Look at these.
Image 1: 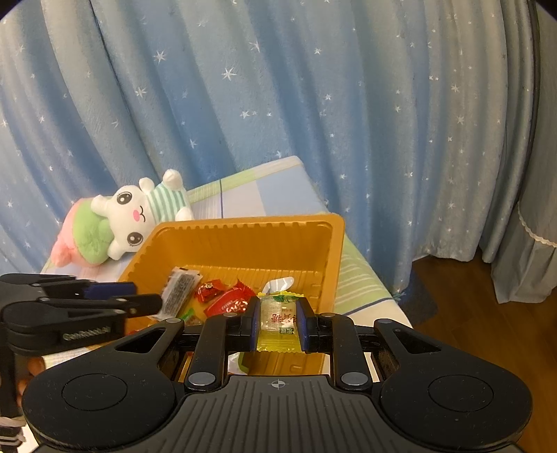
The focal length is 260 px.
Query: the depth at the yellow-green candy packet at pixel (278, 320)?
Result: That's 4.9 in.
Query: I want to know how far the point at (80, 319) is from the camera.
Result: Maybe 4.7 in.
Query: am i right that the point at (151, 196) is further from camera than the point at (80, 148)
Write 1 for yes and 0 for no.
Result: 0
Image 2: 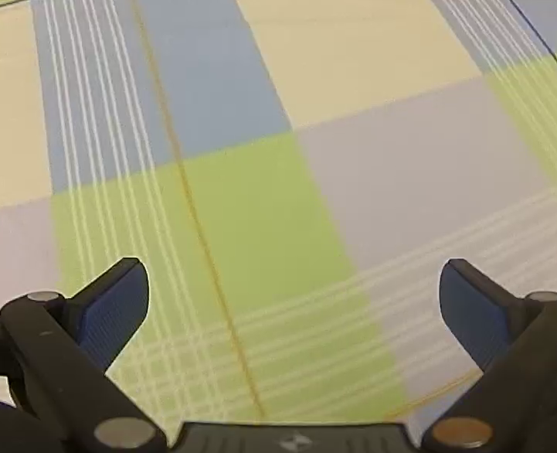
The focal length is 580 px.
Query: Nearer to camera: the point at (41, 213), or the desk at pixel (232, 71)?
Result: That would be the point at (41, 213).
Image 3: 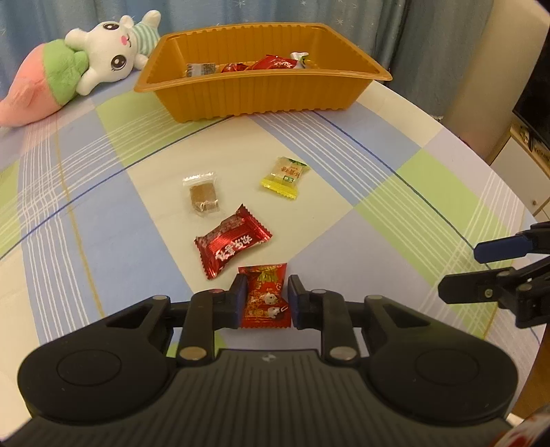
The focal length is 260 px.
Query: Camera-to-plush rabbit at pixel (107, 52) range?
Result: 11.3 in, roughly.
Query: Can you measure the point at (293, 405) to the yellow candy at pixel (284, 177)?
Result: It comes to 7.4 in.
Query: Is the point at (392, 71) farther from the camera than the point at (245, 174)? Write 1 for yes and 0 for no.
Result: 1
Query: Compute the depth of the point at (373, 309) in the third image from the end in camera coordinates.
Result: That's 10.1 in.
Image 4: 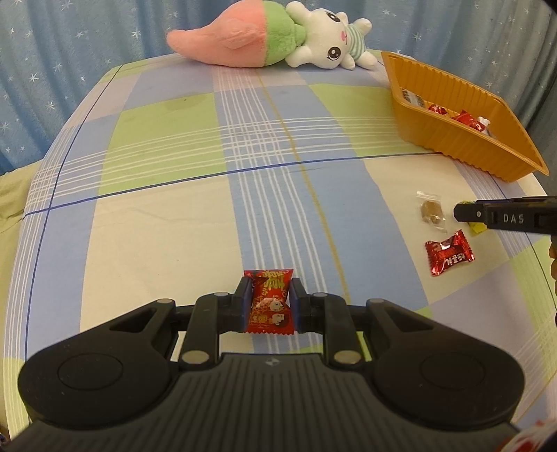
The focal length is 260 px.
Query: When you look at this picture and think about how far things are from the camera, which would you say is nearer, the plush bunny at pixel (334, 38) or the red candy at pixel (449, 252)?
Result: Pretty sure it's the red candy.
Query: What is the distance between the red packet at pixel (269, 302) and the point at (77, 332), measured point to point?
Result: Roughly 6.7 in in a straight line.
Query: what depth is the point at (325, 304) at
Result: Depth: 3.8 in.
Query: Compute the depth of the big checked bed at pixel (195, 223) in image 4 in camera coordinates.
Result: 8.9 in.
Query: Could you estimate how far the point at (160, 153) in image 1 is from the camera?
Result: That's 21.9 in.
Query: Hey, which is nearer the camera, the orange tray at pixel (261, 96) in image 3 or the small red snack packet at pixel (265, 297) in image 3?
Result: Should be the small red snack packet.
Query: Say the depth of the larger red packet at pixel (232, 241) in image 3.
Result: 7.0 in or so.
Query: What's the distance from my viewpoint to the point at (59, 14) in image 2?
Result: Roughly 14.9 in from the viewpoint.
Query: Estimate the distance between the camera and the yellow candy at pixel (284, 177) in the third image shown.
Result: Depth: 8.5 in.
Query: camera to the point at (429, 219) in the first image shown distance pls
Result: 38.8 in from the camera.
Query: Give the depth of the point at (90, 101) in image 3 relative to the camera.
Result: The camera is 12.3 in from the point at (90, 101) in image 3.
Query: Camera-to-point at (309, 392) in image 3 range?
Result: The camera is 1.9 in from the point at (309, 392) in image 3.
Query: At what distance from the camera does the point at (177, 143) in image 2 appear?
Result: Around 13.3 in.
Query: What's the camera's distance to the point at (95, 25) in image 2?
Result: Looks like 14.8 in.
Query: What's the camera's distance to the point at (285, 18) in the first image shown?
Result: Somewhere near 17.4 in.
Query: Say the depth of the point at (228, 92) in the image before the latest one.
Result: Maybe 9.3 in.
